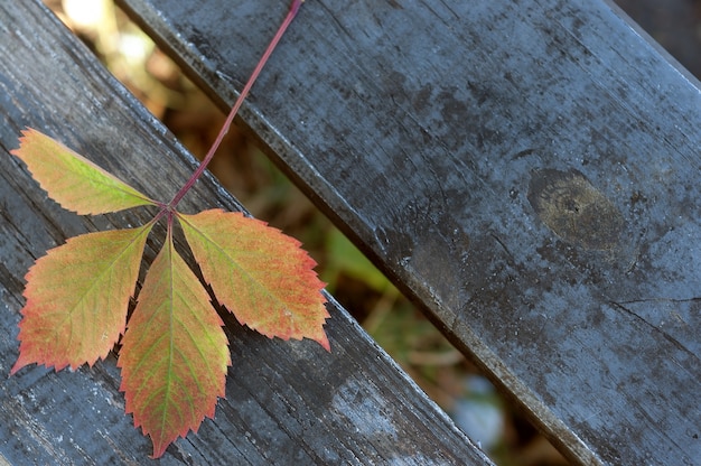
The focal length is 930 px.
- the orange leaflet @ (x=171, y=352) depth estimate (centimeters): 30.9
- the spot at pixel (x=352, y=118) z-depth (centimeters): 34.2
- depth to the spot at pixel (x=447, y=320) (centimeters): 33.7
- distance camera to the spot at pixel (x=559, y=124) (centimeters): 34.3
- the spot at pixel (x=352, y=118) to the orange leaflet @ (x=171, y=352) dist (centimeters): 10.7
